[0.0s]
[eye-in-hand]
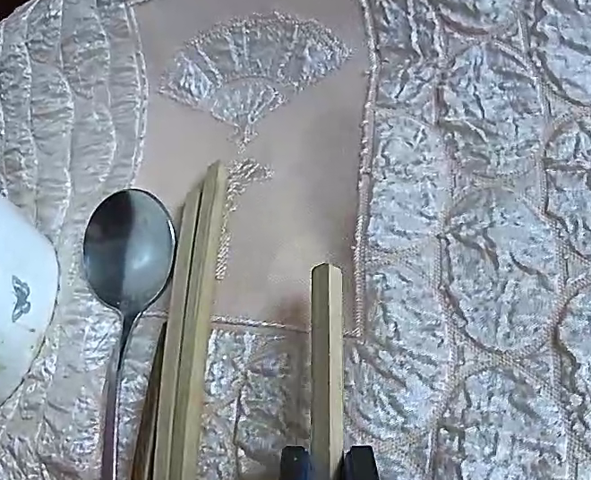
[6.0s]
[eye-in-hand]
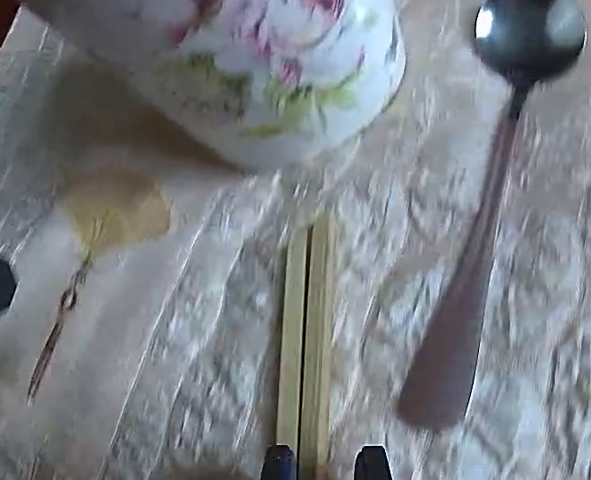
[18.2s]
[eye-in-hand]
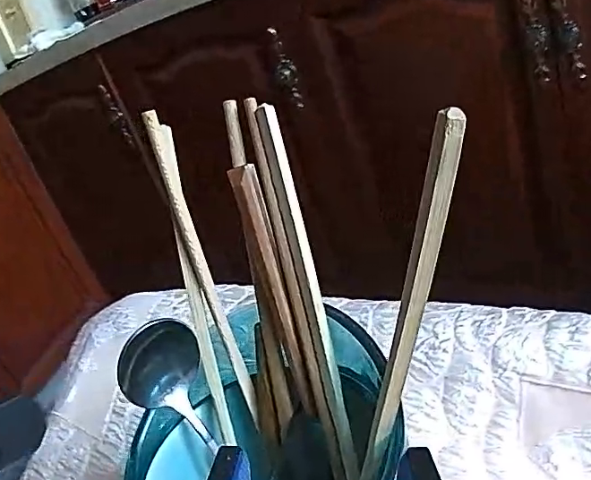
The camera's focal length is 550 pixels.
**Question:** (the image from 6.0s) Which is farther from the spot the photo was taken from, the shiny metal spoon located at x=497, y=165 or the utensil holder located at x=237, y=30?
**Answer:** The shiny metal spoon.

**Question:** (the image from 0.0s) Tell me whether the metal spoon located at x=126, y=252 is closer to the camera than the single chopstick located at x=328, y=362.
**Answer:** nope

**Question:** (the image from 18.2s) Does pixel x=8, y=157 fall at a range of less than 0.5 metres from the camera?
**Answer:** nope

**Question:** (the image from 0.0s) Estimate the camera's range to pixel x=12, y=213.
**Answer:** 0.209 metres from the camera.

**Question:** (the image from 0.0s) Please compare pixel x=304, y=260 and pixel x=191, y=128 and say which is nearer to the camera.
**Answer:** Pixel x=304, y=260 is nearer the lens.

